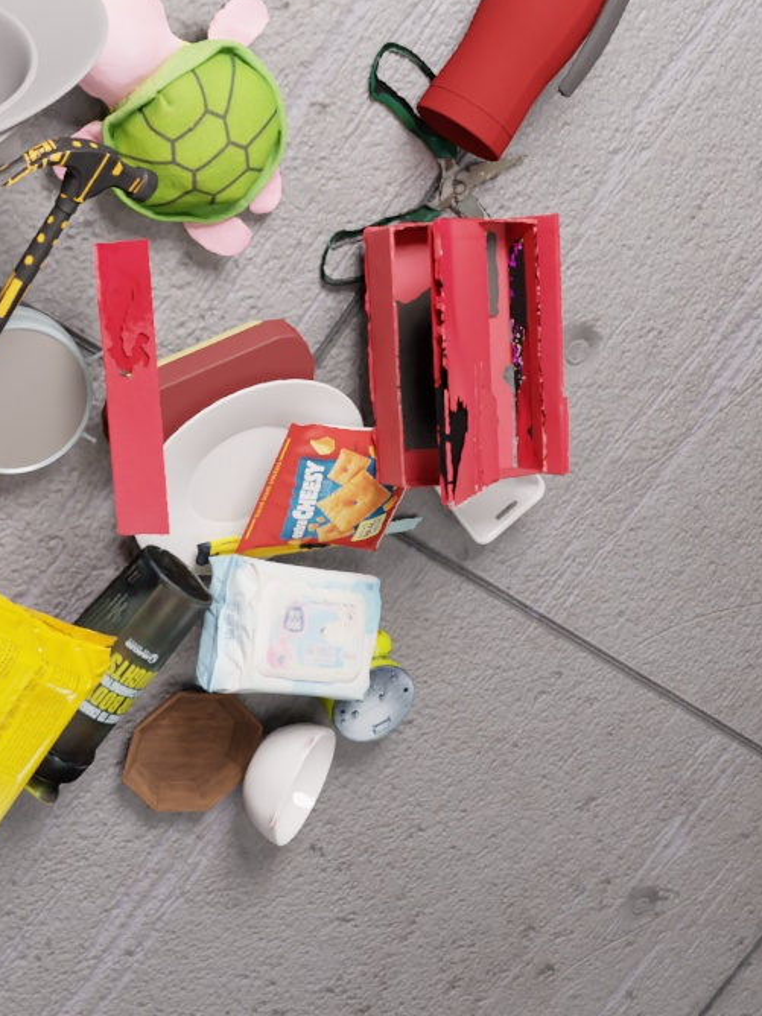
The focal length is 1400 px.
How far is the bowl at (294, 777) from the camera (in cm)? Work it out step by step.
Edge pixels: (326, 726), (271, 843)
True size across the line of sight ≈ 11.8 cm
Size in pixels = √((326 - 271)² + (843 - 726)²) = 129 px
Distance = focal length × true size / size in pixels = 1400 × 11.8 / 129 = 128.1 cm
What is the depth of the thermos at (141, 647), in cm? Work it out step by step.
Edge pixels: (194, 573), (27, 791)
True size across the line of sight ≈ 22.3 cm
Size in pixels = √((194 - 27)² + (791 - 573)²) = 275 px
Distance = focal length × true size / size in pixels = 1400 × 22.3 / 275 = 113.5 cm
